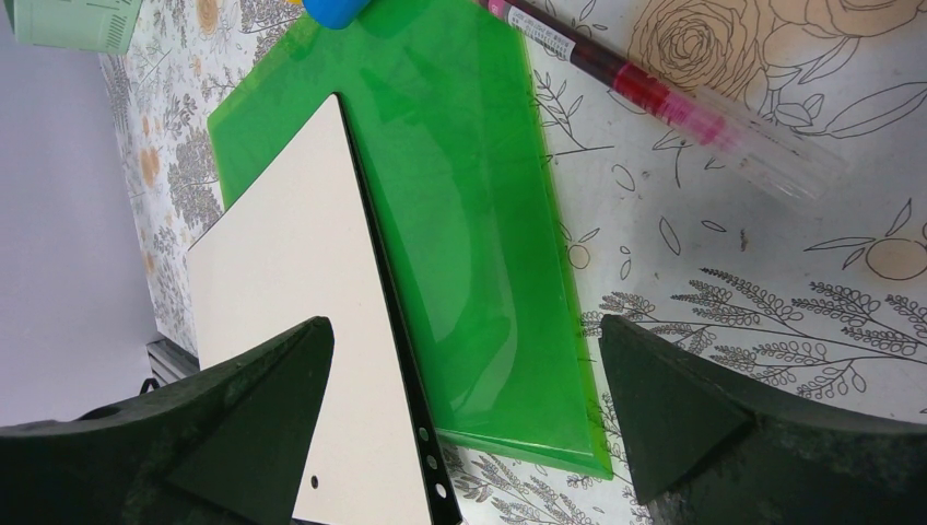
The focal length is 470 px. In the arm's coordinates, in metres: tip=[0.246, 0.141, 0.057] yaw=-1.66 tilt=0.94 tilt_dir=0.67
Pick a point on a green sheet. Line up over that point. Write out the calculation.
Green sheet: pixel (426, 70)
Where the gripper would land: (557, 291)
Gap right in the image ≈ -0.071 m
Gap up in the image ≈ 0.088 m
Image right, in the arm's axes = (cos(yaw), sin(yaw)) = (cos(-1.66), sin(-1.66)) = (-0.089, -0.996)
Image up, in the arm's axes = (-sin(yaw), cos(yaw)) = (0.996, -0.089)
Move = gap right · image right + gap up · image up = -0.071 · (-0.089, -0.996) + 0.088 · (0.996, -0.089) = (0.094, 0.063) m
Target = tip + move = (0.246, 0.141) + (0.094, 0.063) = (0.340, 0.204) m
Distance to move = √(0.094² + 0.063²) = 0.113 m
Lined up before moving (within 0.02 m)? 0.113 ≥ 0.02, so no
